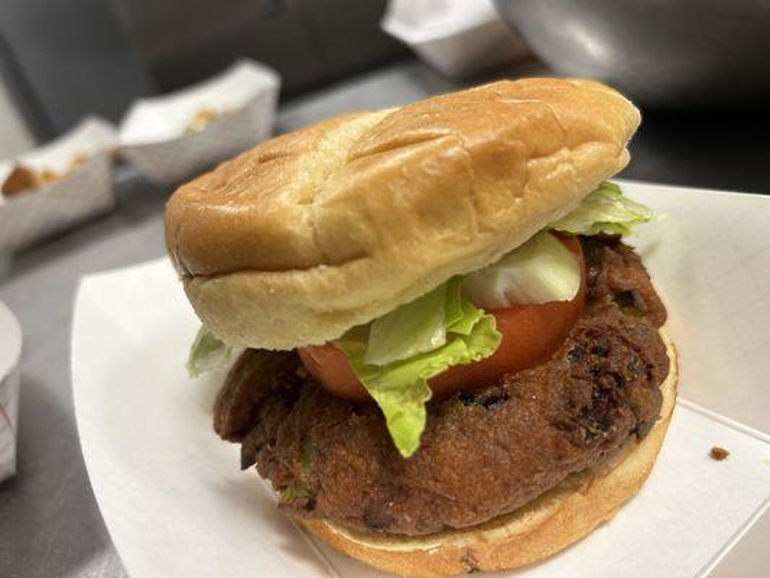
Q1. Now find how far the green lettuce leaf located at <422, 364> is from the fried patty located at <458, 428>. Round it.
A1. 0.02 m

Q2. how long is the thing, the red tomato slice
Round it.
A2. 0.06 m

Q3. Estimate the camera's range to the fried patty. Round it.
A3. 0.25 m

